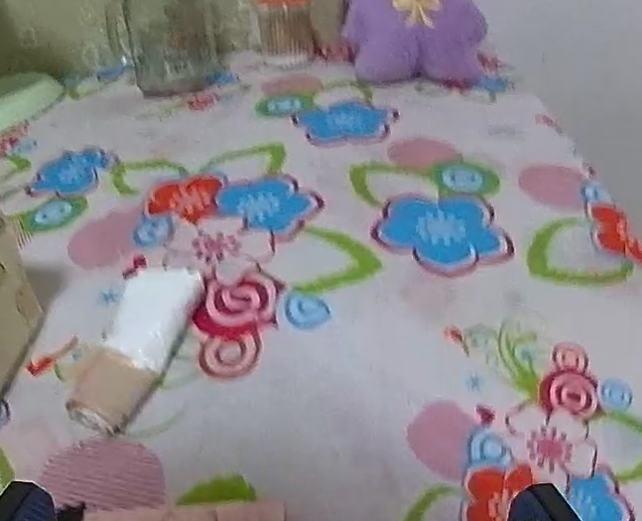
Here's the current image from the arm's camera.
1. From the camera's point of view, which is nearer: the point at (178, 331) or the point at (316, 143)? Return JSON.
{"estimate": "point at (178, 331)"}
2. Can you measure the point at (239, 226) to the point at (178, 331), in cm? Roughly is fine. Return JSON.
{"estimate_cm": 10}
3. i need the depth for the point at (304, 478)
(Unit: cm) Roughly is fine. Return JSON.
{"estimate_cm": 22}
